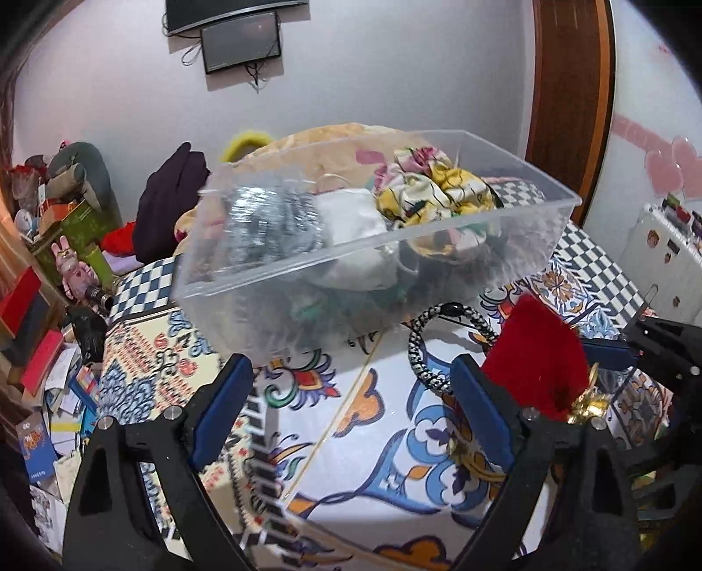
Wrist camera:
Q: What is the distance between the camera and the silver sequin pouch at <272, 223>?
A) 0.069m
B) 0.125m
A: B) 0.125m
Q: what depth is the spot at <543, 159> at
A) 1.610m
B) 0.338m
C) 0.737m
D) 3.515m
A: A) 1.610m
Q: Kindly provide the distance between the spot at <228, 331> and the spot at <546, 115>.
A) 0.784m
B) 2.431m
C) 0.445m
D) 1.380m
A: B) 2.431m
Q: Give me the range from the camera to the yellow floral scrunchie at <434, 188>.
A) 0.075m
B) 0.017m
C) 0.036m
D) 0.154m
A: D) 0.154m
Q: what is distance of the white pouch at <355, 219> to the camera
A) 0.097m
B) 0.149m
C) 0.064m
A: B) 0.149m
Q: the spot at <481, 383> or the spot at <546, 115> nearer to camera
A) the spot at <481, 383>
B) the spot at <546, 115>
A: A) the spot at <481, 383>
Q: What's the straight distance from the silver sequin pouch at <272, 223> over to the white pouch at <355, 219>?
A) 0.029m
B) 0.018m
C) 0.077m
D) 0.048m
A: D) 0.048m
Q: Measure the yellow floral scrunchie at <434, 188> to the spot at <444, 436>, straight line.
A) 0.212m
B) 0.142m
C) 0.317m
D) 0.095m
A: B) 0.142m
